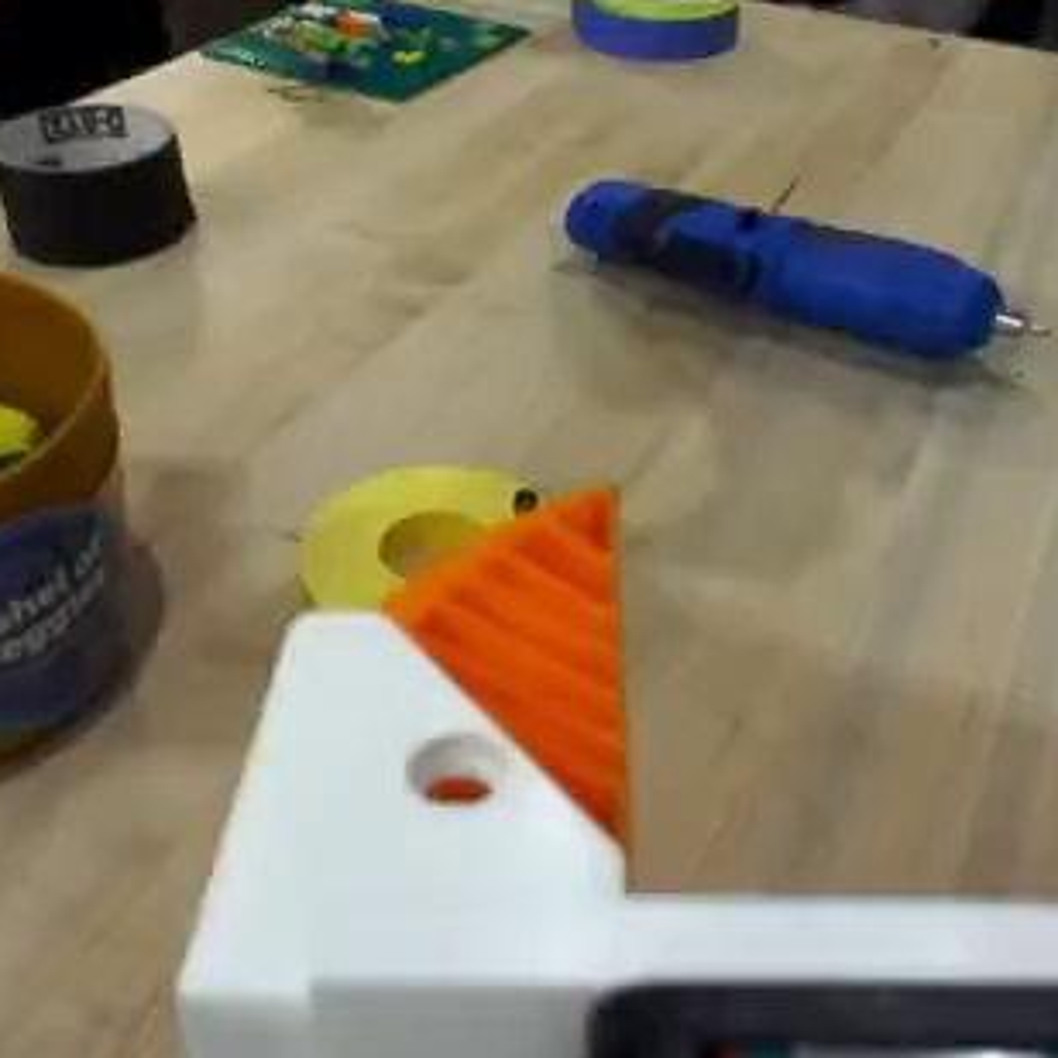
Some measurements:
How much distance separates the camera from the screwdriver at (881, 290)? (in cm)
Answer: 53.4 centimetres
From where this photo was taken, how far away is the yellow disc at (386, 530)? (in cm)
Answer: 42.1 centimetres
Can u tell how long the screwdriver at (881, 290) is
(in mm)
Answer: 224 millimetres
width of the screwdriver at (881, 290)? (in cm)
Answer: 4.2 centimetres
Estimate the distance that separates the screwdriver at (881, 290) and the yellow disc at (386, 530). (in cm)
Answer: 24.1 centimetres
